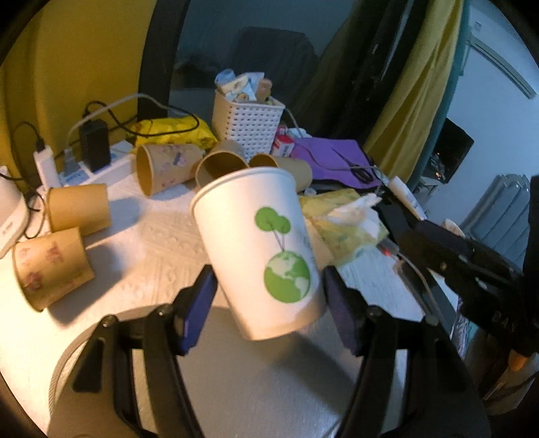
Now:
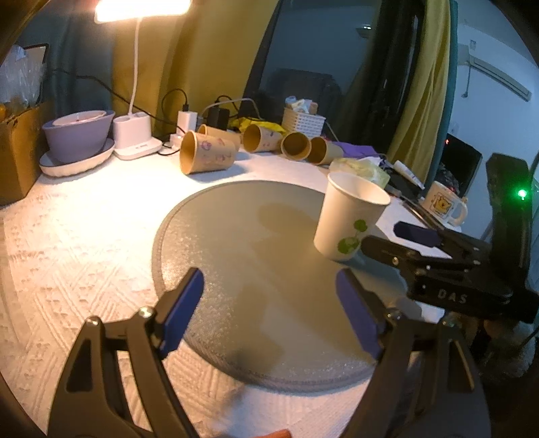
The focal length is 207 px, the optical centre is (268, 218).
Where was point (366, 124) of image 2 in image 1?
[345, 96]
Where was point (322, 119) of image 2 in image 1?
[279, 108]
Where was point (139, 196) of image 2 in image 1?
out of view
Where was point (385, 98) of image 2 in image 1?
[373, 66]
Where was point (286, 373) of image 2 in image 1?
out of view
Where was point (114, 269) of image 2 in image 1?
out of view
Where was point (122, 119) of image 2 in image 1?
out of view
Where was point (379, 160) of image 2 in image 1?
[374, 199]
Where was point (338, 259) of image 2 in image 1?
out of view
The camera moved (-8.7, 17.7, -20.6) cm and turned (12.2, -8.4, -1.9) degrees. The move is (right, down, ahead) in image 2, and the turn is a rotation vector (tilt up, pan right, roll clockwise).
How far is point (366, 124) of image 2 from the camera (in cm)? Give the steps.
Match in image 1: (345, 96)
Lens distortion: too large to triangulate
Depth ≈ 101.6 cm
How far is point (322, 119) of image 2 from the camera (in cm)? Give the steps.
Match in image 1: (279, 108)
Lens distortion: too large to triangulate
Depth ≈ 53.8 cm
